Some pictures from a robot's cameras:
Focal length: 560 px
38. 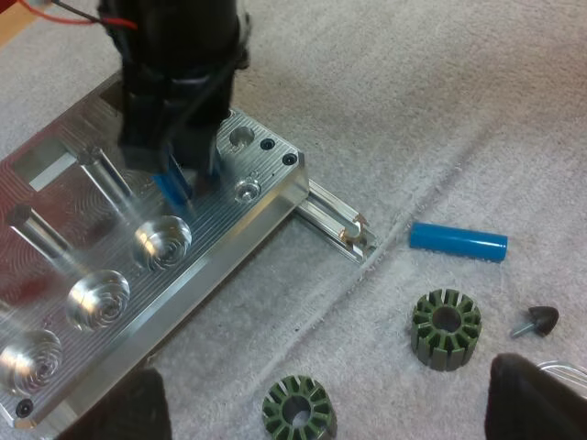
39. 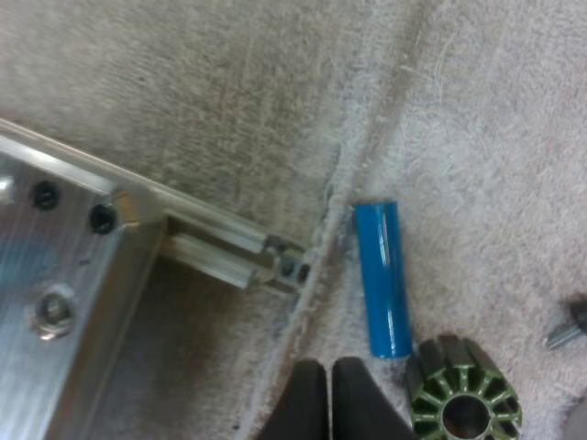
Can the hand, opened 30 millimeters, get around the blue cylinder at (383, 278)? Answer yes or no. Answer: Yes.
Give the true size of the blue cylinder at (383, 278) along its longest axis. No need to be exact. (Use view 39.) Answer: Approx. 65 millimeters.
